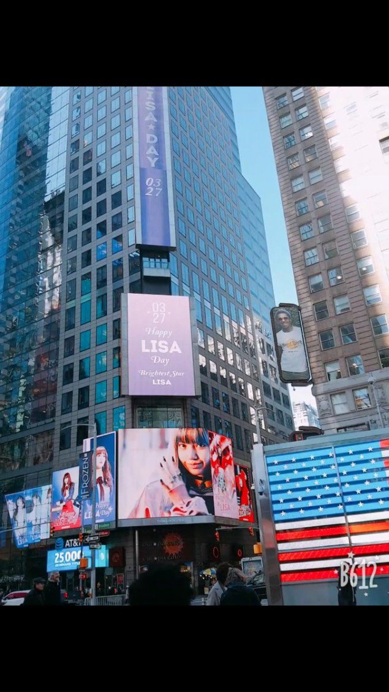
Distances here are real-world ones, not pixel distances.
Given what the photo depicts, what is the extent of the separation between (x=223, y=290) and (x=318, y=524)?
60615 mm

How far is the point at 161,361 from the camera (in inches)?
1891

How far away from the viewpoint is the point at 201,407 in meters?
52.8

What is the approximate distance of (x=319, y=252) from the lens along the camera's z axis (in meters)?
44.3

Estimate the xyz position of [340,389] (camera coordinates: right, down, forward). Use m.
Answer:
(11.19, 3.32, 39.31)

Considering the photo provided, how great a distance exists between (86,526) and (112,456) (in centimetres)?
610

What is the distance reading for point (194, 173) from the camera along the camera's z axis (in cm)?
6931

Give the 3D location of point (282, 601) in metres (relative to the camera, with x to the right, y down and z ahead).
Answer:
(1.60, 4.67, 9.40)

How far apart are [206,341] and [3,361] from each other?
27.1m

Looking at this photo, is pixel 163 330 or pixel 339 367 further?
pixel 163 330

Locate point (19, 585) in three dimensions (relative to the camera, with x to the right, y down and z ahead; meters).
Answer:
(-17.18, 23.57, 50.62)

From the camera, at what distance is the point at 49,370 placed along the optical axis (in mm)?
57938

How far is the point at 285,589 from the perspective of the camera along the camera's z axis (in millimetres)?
9398

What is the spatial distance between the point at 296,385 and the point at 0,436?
46.6 metres

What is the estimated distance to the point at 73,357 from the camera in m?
54.6

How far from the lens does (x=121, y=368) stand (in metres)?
47.6

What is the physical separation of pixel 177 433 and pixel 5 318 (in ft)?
112

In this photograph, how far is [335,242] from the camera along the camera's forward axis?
43.7 metres

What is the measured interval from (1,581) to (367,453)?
171 feet

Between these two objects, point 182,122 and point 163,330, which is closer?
point 163,330

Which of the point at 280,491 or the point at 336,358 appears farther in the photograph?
the point at 336,358

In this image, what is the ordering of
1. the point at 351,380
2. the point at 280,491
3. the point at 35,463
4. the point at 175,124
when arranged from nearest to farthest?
1. the point at 280,491
2. the point at 351,380
3. the point at 35,463
4. the point at 175,124

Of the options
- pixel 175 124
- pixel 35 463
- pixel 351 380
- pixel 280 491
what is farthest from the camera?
pixel 175 124
